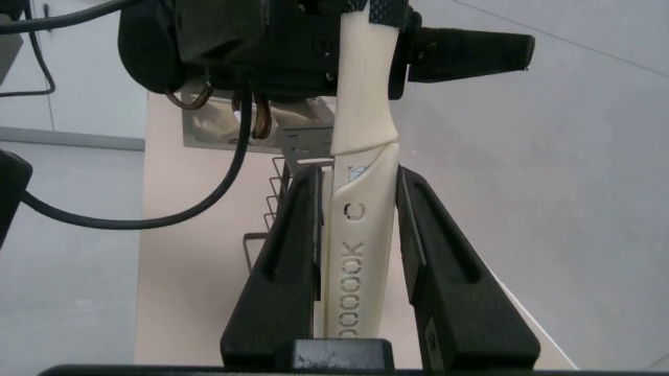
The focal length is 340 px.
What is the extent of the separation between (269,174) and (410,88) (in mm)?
437

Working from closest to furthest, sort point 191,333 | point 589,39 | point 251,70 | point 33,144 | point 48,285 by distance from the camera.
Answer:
point 251,70, point 191,333, point 589,39, point 48,285, point 33,144

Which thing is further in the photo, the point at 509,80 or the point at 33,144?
the point at 33,144

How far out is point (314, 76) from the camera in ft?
0.593

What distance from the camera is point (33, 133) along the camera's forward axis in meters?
1.611

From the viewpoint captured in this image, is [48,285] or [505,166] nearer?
[505,166]

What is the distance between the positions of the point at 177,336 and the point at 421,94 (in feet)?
2.398

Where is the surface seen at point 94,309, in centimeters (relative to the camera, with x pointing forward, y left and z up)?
(118.6, 82.9, -42.3)

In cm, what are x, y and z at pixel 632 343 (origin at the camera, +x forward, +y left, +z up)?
(45.7, -40.3, -20.8)

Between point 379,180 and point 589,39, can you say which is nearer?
point 379,180

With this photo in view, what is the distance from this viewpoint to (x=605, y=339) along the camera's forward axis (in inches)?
19.06

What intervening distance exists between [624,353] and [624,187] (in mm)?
227

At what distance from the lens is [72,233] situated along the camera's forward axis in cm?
141.2

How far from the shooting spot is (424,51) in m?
0.160

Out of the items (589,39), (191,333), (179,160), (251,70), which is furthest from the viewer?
(179,160)

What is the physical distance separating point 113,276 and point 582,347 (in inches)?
57.36

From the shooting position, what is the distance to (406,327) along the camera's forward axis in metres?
0.513

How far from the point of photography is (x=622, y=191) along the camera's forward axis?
47.8 centimetres

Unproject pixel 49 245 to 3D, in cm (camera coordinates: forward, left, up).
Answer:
(134.3, 111.7, -22.8)

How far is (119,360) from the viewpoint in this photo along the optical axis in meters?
1.068

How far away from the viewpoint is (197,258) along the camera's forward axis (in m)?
0.484

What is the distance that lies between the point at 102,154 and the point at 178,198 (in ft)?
5.329

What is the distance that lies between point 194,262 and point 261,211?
0.166 meters
